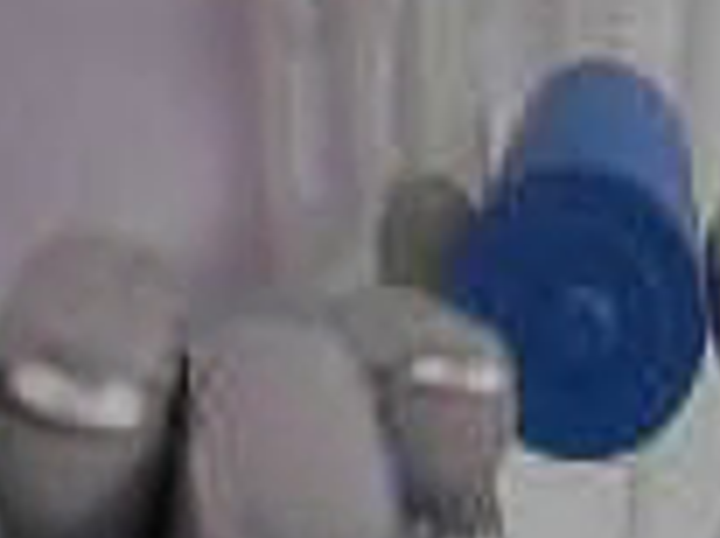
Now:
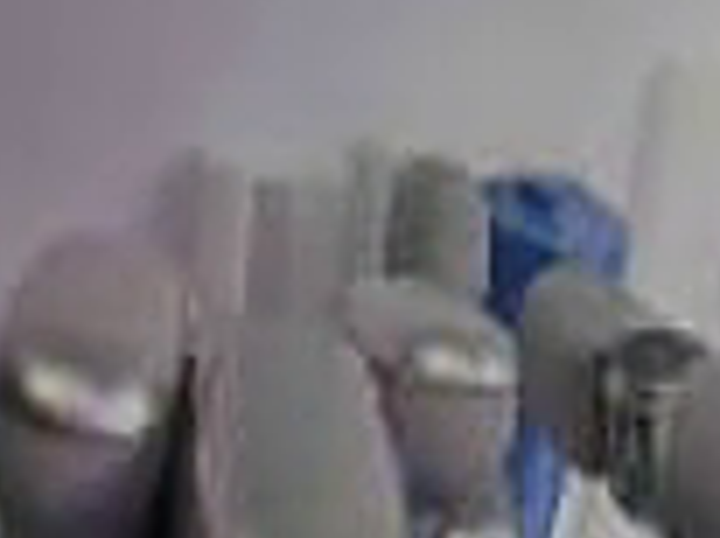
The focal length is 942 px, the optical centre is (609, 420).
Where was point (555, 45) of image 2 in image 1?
out of view
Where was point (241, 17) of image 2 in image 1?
out of view
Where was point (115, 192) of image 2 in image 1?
out of view
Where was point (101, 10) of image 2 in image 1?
out of view
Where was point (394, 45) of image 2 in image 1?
out of view
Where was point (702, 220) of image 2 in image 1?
out of view
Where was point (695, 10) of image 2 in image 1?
out of view
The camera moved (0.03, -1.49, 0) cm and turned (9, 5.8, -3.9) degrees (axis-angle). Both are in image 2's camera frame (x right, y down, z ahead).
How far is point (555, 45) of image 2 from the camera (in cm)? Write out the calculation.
In image 1: out of view, so can't triangulate
Estimated depth ≈ 18.3 cm
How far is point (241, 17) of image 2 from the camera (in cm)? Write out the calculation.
In image 1: out of view, so can't triangulate
Estimated depth ≈ 12.7 cm
